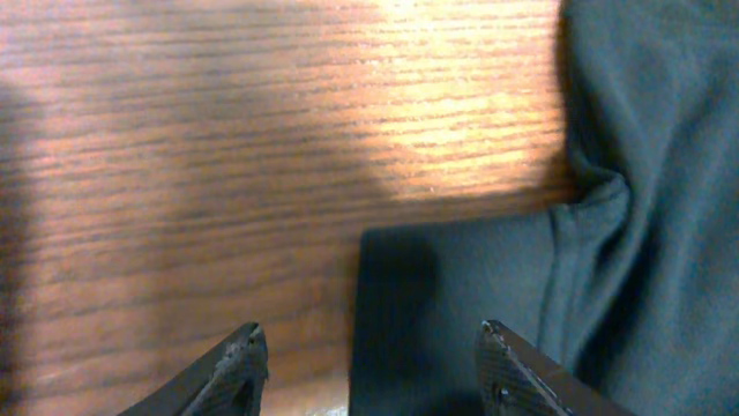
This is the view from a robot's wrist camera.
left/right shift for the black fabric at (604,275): Right 9 centimeters
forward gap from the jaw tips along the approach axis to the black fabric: 4 centimeters
